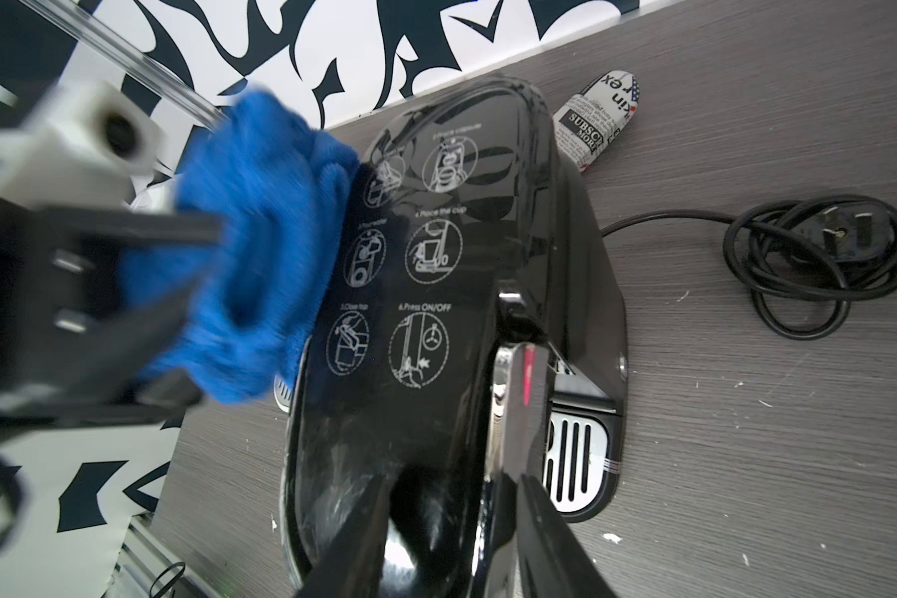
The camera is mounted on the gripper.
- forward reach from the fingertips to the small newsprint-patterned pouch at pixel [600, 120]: 28.6cm
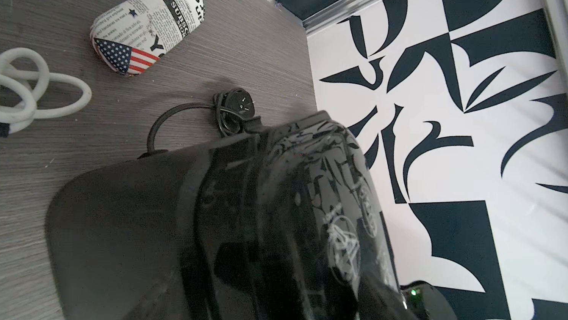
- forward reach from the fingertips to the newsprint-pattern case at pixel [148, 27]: 23.8cm
